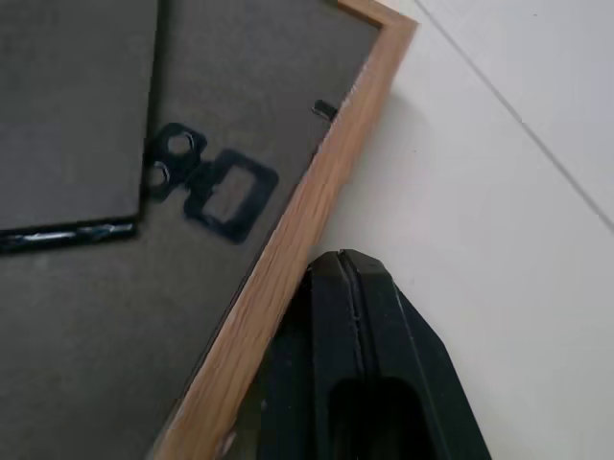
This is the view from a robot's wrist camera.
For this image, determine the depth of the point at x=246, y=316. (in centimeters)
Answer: The depth is 7.4cm.
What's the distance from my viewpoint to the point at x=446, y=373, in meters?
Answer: Close to 0.060m.
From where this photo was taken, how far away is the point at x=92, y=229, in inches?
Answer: Estimated at 3.1in.
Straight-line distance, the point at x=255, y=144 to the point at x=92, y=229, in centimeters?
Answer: They're about 4.2cm apart.
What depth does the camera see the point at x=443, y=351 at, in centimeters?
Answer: I'd say 6.3cm.
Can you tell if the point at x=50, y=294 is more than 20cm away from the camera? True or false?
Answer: False.
